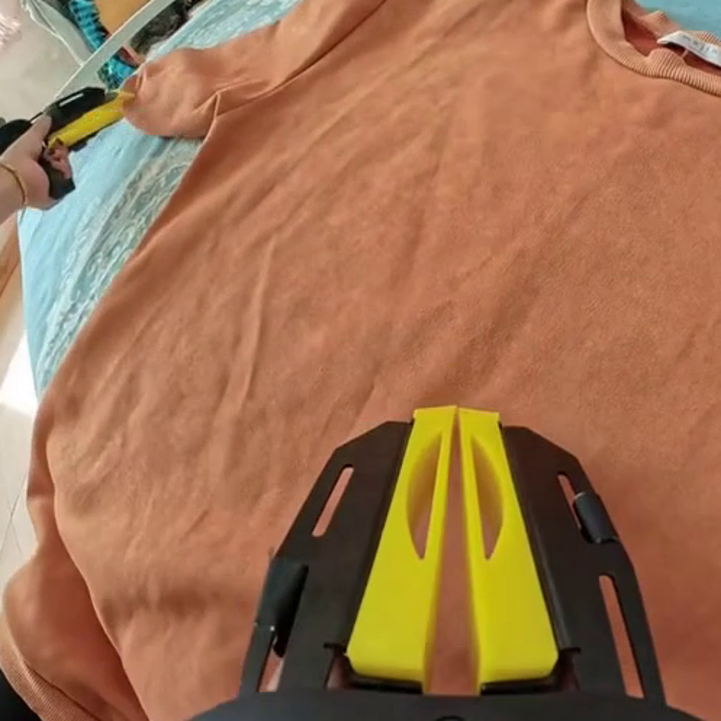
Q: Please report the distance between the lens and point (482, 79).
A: Around 310 mm.
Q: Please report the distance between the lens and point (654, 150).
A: Around 225 mm.
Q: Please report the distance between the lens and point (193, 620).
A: Around 237 mm.
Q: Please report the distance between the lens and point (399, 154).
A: Around 313 mm.
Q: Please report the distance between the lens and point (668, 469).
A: Around 164 mm.
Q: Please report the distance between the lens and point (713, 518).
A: Around 143 mm.
